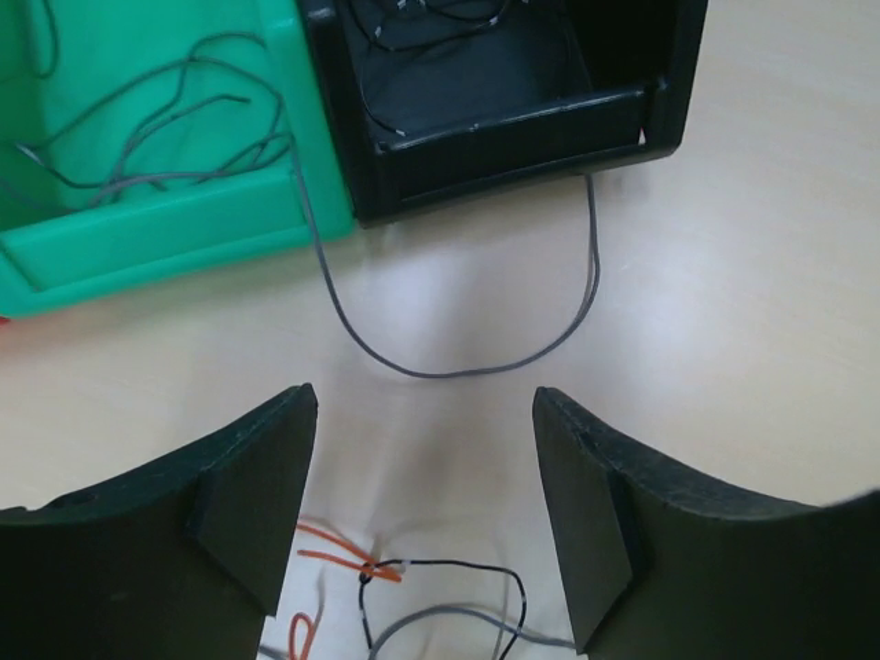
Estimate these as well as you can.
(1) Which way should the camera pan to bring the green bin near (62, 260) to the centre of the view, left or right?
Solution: left
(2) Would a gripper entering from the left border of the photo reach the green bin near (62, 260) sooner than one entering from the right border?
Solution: yes
